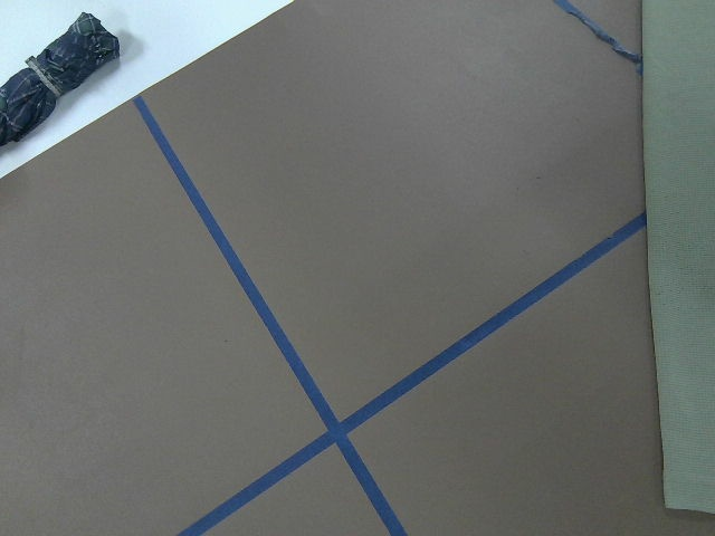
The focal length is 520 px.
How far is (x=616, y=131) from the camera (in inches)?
17.78

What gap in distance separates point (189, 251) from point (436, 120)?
0.834ft

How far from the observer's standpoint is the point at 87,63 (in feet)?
2.208

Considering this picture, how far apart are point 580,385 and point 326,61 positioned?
0.378m

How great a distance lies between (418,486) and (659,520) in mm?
162

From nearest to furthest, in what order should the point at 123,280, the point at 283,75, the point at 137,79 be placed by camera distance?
the point at 123,280
the point at 283,75
the point at 137,79

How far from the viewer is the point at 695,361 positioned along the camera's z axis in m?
0.377

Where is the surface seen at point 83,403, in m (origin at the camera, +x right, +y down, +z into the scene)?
(-0.226, 0.109, 0.428)

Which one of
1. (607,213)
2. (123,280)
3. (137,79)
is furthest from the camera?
(137,79)

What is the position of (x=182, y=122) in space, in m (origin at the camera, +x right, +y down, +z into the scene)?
(-0.174, -0.148, 0.517)

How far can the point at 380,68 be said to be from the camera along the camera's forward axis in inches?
19.99

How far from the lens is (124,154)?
0.511m

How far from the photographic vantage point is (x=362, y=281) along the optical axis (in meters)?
0.434

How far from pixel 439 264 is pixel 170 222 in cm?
24.7

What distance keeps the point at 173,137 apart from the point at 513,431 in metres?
0.407

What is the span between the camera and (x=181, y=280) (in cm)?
45.5

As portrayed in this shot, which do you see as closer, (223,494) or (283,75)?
(223,494)

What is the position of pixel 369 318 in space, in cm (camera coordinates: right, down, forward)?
(0.9, 3.9, 42.2)

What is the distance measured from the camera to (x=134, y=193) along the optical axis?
0.494 m

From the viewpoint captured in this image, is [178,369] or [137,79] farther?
[137,79]

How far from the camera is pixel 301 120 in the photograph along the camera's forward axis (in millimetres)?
499

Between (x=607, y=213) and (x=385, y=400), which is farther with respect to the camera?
(x=607, y=213)

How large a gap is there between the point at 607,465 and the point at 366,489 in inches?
6.69
